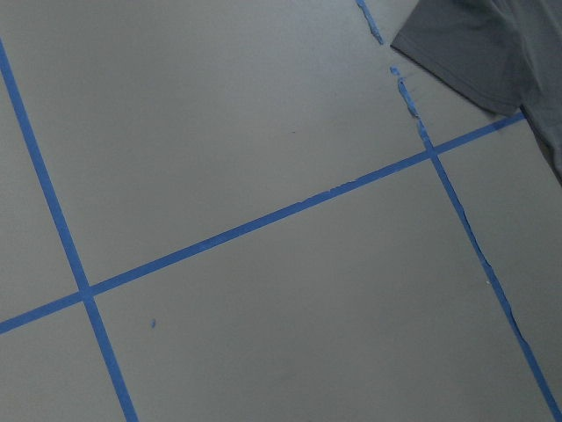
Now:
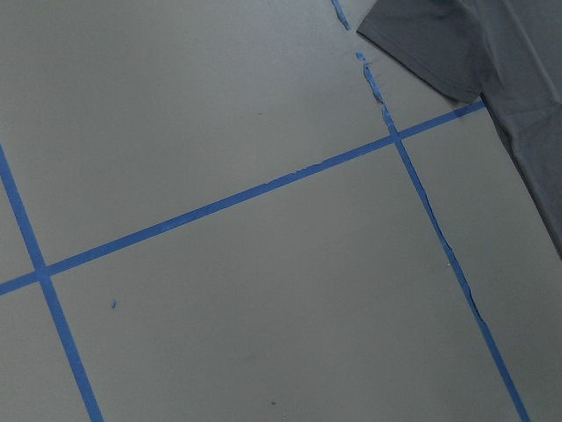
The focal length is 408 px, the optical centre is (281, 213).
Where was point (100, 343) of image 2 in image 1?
[141, 361]
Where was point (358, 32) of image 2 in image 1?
[392, 46]
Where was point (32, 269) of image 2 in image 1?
[77, 289]
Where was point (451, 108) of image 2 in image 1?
[489, 121]
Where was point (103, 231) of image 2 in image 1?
[143, 252]
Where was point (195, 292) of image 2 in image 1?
[232, 311]
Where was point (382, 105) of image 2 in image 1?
[417, 119]
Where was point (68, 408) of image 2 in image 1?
out of view
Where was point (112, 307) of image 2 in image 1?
[152, 326]
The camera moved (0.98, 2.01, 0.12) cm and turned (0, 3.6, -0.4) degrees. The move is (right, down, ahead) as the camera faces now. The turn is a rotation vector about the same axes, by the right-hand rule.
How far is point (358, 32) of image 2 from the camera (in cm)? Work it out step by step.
In image 1: (392, 46)
Lens distortion: small
Without the rotation = (392, 46) rotated by (0, -3.6, 0.4) degrees = (366, 49)
Shift in y = 49 − 32 = 17 px
Pixels from centre = 49 − 213 = -164 px
Depth = (focal length × move down − pixels from centre × move ahead) ÷ shift = (408 × 2.01 − (-164) × 0.12) ÷ 17 = (820.08 − (-19.68)) ÷ 17 = 839.76 ÷ 17 = 49.4 cm
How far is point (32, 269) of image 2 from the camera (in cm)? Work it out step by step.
In image 1: (77, 289)
Lens distortion: small
Without the rotation = (77, 289) rotated by (0, -3.6, 0.4) degrees = (43, 290)
Shift in y = 290 − 269 = 21 px
Pixels from centre = 290 − 213 = 77 px
Depth = (focal length × move down − pixels from centre × move ahead) ÷ shift = (408 × 2.01 − 77 × 0.12) ÷ 21 = (820.08 − 9.24) ÷ 21 = 810.84 ÷ 21 = 38.6 cm
